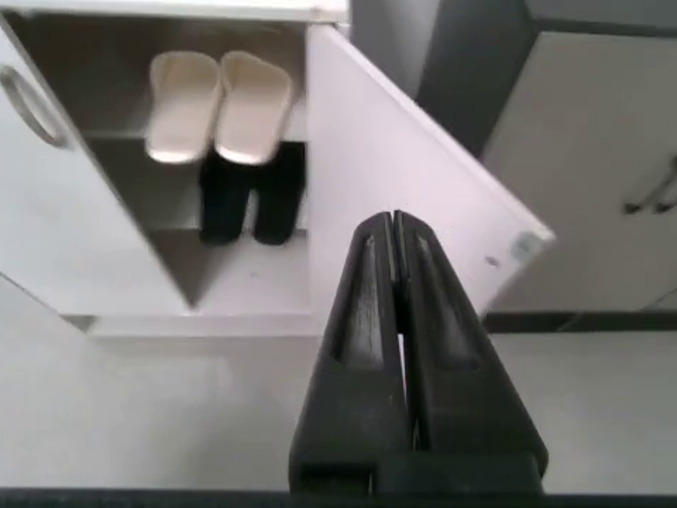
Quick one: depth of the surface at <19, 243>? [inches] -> 28.4 in
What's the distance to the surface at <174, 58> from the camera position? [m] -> 0.598 m
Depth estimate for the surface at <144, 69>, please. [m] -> 0.598 m
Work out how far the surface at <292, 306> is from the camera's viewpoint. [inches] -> 38.1 in
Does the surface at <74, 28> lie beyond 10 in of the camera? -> yes
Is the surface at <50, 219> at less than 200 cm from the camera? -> yes
